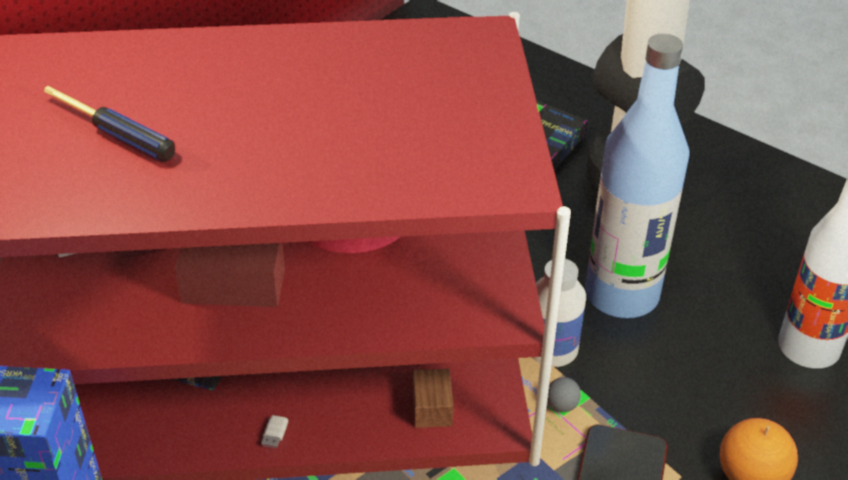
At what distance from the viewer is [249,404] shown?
1.093 meters

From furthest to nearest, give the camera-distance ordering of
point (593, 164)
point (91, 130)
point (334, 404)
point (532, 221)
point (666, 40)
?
point (593, 164) → point (334, 404) → point (666, 40) → point (91, 130) → point (532, 221)

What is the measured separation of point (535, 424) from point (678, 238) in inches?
13.77

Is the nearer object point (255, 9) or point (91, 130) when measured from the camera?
point (91, 130)

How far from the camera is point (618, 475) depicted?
3.444ft

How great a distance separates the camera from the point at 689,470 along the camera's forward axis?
106.5cm

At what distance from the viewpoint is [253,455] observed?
1.052m

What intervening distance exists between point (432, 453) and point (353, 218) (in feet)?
0.951

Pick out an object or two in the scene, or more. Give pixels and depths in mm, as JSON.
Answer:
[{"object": "plug", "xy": [274, 431], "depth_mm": 1062}, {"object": "block", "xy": [231, 274], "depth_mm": 963}]

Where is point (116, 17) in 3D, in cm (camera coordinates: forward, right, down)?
(126.3, -32.4, -23.4)

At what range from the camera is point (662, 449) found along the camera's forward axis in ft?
3.512

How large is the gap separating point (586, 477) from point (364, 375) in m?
0.225

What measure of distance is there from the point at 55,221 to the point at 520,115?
361 millimetres

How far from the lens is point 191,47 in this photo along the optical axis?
1011 mm

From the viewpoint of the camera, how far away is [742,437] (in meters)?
1.023

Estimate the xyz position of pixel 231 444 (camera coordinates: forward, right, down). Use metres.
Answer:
(1.060, -0.170, 0.181)

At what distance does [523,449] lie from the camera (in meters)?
1.059

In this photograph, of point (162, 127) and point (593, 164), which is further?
point (593, 164)
